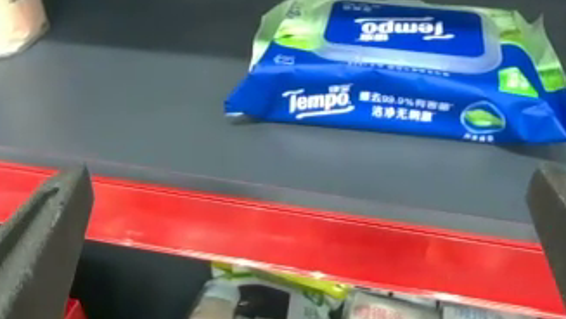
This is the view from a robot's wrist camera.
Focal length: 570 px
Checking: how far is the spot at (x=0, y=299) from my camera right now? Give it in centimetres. 8.4
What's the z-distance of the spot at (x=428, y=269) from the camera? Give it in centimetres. 29.5
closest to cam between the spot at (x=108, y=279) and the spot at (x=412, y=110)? spot at (x=412, y=110)
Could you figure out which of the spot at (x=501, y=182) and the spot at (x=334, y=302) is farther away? spot at (x=334, y=302)
